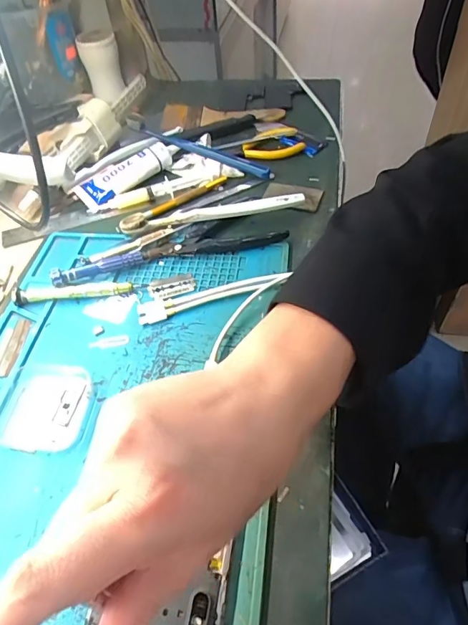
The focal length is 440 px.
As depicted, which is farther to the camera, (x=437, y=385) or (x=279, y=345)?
(x=437, y=385)

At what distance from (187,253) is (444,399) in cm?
39.3

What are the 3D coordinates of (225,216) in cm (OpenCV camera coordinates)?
(-0.9, -9.6, 43.6)

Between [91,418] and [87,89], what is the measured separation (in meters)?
0.537

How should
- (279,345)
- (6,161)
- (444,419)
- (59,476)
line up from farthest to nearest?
(444,419), (6,161), (59,476), (279,345)

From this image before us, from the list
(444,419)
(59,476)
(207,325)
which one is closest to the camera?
(59,476)

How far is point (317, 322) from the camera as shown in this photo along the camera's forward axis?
0.216 meters

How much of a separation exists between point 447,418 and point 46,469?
485 millimetres

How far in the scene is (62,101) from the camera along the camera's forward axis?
2.046ft

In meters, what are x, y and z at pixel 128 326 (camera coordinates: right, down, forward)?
(-0.090, 0.012, 0.371)

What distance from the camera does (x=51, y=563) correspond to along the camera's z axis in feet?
0.442

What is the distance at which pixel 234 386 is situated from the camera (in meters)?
0.196

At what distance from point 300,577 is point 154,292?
0.246 m

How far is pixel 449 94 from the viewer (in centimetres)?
99.0

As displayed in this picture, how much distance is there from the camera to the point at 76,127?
0.515 metres

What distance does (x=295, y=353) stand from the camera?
0.205 m

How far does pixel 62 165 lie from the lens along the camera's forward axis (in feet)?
1.463

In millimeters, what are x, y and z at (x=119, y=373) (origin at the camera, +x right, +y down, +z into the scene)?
(-90, 48, 345)

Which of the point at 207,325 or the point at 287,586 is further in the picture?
the point at 207,325

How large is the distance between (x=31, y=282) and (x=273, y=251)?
231mm

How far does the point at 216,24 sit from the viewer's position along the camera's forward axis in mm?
1209

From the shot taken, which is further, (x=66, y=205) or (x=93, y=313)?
(x=66, y=205)

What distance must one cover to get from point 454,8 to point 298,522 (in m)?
1.149
